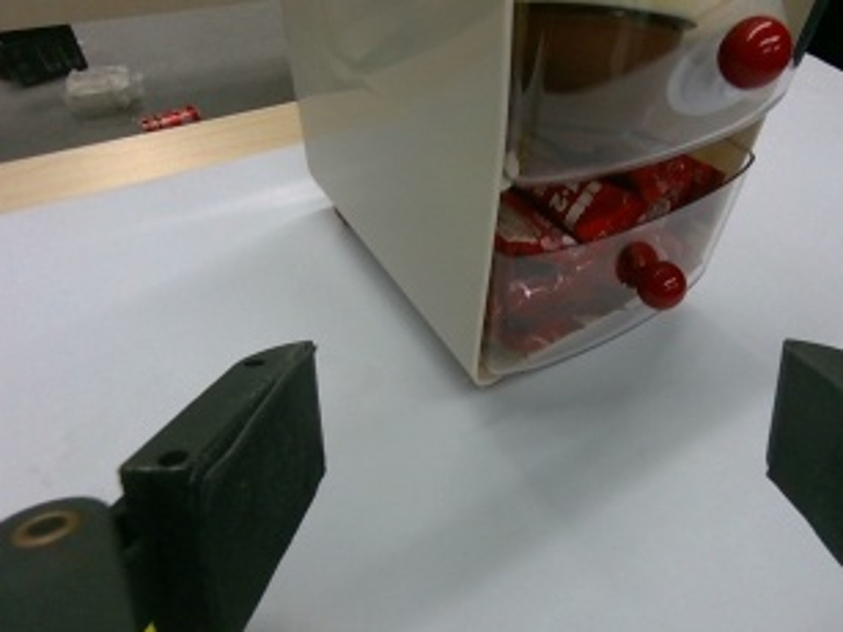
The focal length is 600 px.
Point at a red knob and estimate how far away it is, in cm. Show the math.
Location: (756, 48)
Edges: (720, 52), (792, 52)
Span in the image = 792 - 720 = 72 px
Physical span ~ 1.7 cm
Depth = focal length * physical span / span in the image = 600 * 1.7 / 72 = 14.2 cm
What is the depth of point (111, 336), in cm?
24.7
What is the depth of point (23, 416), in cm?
21.9
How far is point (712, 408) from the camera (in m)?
0.25
